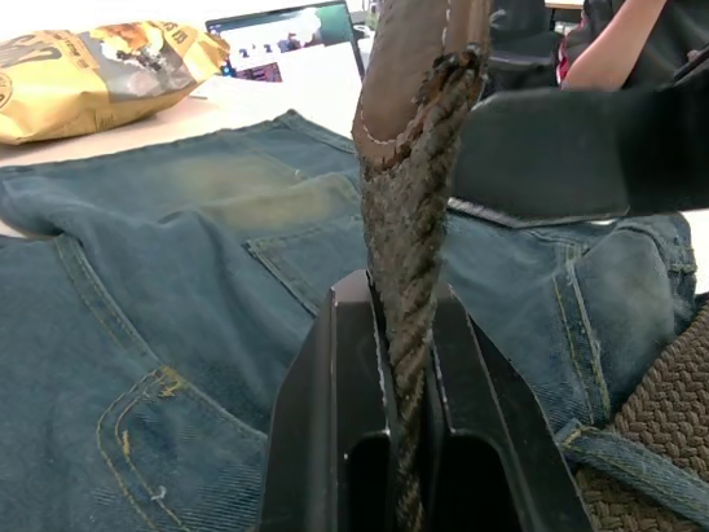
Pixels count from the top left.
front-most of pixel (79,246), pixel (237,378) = pixel (237,378)
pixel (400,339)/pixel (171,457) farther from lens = pixel (171,457)
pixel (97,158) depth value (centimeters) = 39.7
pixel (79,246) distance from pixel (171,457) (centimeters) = 14.6
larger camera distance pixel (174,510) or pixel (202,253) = pixel (202,253)
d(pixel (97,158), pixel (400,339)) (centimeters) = 40.4
